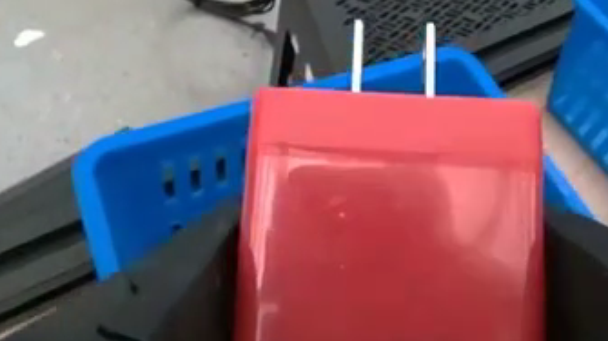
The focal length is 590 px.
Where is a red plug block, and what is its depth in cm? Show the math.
Location: (387, 340)
Endpoints: (240, 260), (541, 260)
Apparent size = 541 - 240 = 301 px
Physical size ≈ 4.3 cm
Depth = focal length × physical size / apparent size = 590 × 4.3 / 301 = 8.4 cm
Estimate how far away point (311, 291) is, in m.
0.082
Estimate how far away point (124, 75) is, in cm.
125.5
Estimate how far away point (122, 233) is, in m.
0.134
